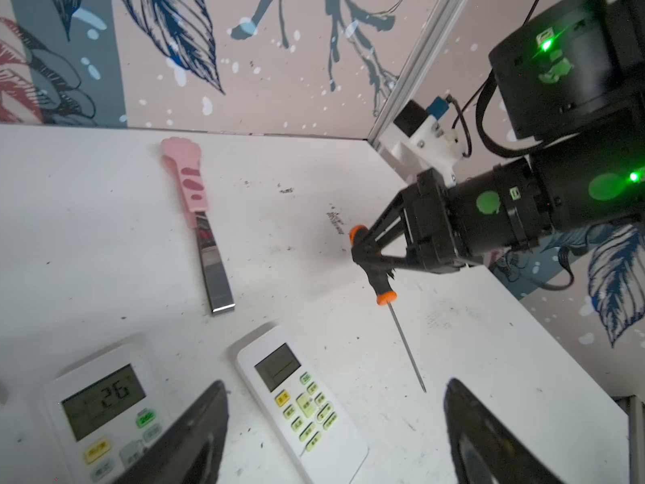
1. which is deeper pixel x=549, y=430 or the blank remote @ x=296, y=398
pixel x=549, y=430
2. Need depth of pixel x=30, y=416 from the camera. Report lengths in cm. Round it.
19 cm
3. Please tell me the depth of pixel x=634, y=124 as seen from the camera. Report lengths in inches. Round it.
6 in
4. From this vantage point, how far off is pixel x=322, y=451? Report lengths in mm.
218 mm
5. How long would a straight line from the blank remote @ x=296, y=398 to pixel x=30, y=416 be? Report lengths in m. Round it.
0.17 m
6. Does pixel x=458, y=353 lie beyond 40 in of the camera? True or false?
false
